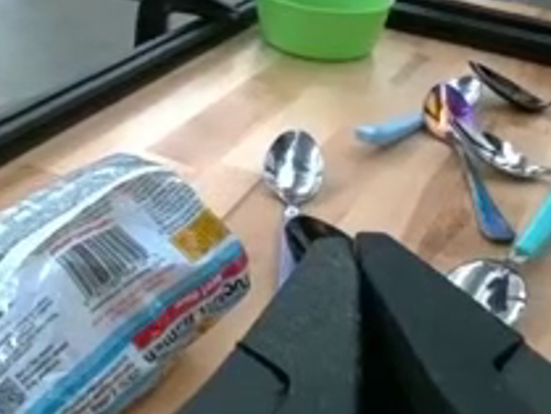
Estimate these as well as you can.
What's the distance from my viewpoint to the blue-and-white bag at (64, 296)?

305 mm.

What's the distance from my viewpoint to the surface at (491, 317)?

82 mm.

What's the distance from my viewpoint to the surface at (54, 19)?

3043 mm.

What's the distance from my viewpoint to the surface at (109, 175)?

344 mm.

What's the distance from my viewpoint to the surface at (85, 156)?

506 mm.

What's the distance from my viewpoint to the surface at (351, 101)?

624 mm.

